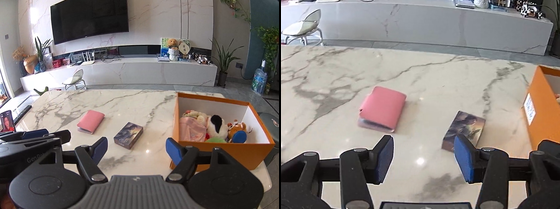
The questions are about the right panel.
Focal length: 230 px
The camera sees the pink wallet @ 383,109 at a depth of seventeen inches.
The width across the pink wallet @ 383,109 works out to three inches.
